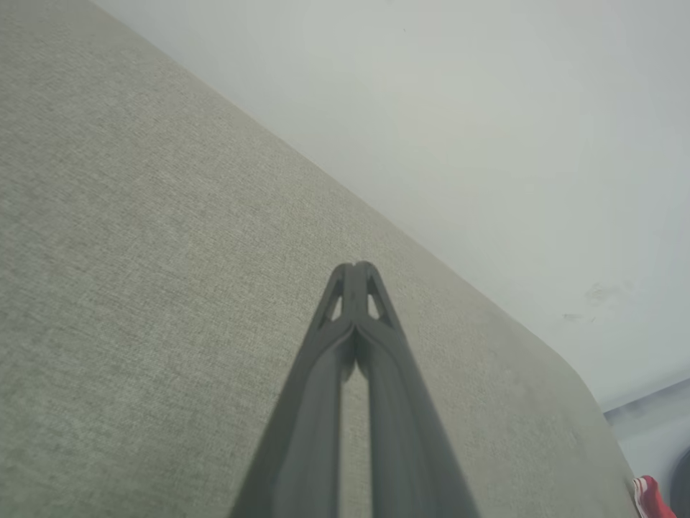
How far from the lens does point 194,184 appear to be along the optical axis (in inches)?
10.36

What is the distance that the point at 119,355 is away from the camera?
167 millimetres

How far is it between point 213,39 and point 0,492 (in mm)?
593

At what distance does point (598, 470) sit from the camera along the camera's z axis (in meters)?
0.379

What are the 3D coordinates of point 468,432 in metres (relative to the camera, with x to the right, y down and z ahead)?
(0.100, 0.140, 0.280)

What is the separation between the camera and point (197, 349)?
0.623 feet

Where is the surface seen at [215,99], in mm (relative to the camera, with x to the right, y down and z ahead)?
(-134, -166, 370)

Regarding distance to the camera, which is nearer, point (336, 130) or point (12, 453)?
point (12, 453)

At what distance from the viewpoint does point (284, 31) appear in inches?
20.39

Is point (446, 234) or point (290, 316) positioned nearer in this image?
point (290, 316)

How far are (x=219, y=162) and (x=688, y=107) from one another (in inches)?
28.13

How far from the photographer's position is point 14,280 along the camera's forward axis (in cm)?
15.9

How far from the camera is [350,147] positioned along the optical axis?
2.011 feet

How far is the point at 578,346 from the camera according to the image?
871 millimetres

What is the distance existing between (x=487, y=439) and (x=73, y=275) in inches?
12.12

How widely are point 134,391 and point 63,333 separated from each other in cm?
3.9
